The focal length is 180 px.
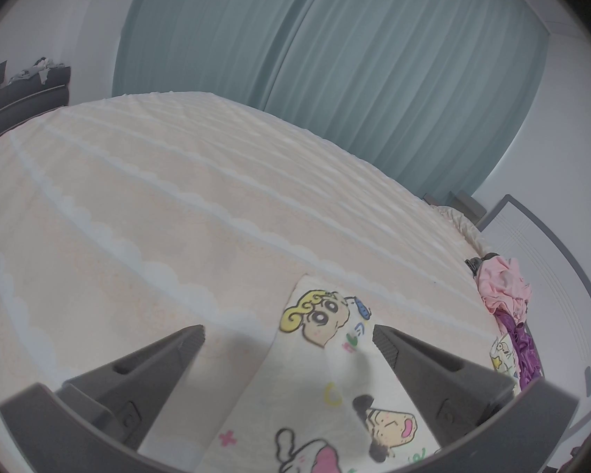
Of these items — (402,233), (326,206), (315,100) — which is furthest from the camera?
(315,100)

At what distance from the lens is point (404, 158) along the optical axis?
41.79 inches

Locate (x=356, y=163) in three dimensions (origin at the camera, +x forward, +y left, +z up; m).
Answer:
(0.658, -0.237, 0.284)

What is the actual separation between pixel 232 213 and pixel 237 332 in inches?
4.07

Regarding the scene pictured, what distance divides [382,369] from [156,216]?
0.203m

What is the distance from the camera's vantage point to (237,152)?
0.876 ft

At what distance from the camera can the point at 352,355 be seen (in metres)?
0.105

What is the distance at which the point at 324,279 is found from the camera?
0.147 metres

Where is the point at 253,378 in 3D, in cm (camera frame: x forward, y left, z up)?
(7.5, 2.1, -7.1)

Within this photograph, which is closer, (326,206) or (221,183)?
(221,183)

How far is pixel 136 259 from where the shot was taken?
88 millimetres

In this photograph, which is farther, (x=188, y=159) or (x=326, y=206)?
(x=326, y=206)

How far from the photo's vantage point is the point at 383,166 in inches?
44.10

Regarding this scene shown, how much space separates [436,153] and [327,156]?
41.79 inches

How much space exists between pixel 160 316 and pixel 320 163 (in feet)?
1.363

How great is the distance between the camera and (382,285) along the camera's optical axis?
17.5cm

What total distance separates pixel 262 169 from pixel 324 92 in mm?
1041

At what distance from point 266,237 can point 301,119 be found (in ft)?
3.755

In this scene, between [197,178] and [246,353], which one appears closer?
[246,353]

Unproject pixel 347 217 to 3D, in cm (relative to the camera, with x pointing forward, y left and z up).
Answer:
(25.3, -7.3, 2.7)

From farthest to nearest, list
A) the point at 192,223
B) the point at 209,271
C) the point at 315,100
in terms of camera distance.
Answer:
the point at 315,100 > the point at 192,223 > the point at 209,271

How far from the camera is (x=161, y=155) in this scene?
0.581 ft

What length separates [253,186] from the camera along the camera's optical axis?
0.207 m
